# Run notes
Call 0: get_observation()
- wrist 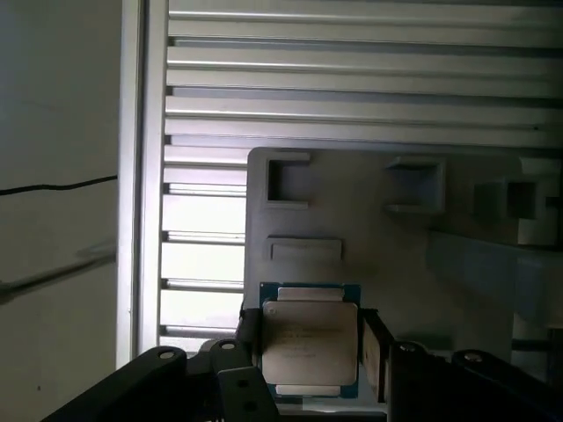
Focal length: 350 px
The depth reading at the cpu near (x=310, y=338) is 15.2 centimetres.
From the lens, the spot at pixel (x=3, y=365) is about 116.4 centimetres away.
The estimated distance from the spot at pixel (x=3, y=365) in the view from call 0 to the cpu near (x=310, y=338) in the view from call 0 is 146.4 centimetres.
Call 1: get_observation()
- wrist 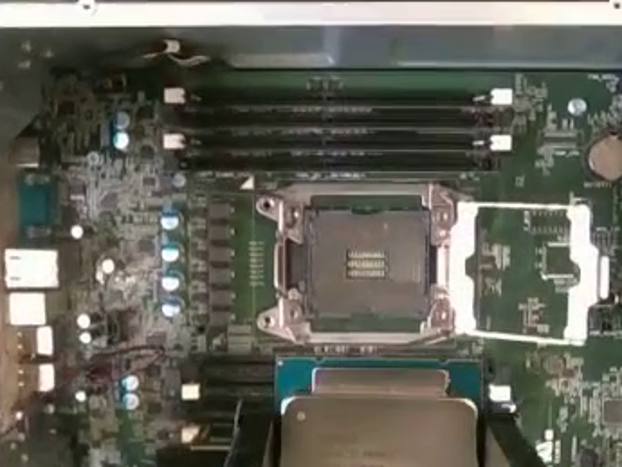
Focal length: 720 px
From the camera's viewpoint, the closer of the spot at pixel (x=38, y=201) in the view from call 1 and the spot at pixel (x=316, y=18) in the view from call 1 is the spot at pixel (x=316, y=18) in the view from call 1.
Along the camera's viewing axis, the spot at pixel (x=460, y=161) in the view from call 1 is 33.3 centimetres out.
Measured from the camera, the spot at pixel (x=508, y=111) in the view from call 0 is 27.6 centimetres away.
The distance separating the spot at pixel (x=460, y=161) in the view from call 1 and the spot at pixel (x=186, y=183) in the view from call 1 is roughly 13.0 centimetres.
